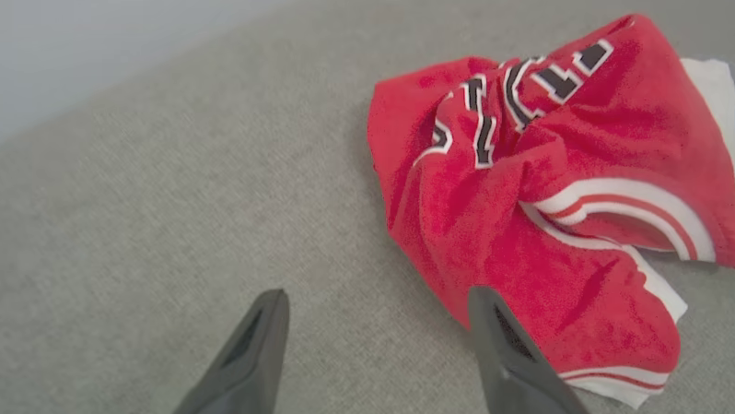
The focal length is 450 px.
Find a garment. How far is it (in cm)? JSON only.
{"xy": [532, 183], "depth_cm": 18.6}
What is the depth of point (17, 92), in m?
0.36
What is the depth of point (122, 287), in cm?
21.6
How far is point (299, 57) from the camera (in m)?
0.31
